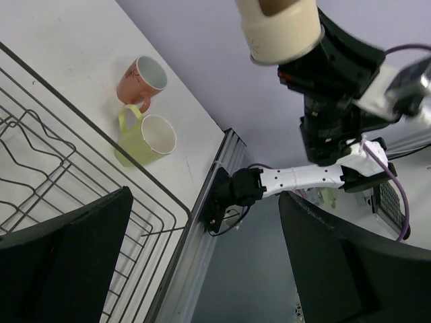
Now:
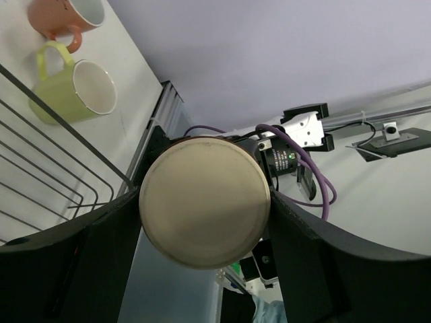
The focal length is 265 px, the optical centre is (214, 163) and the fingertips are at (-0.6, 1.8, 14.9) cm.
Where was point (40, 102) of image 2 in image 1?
[122, 151]
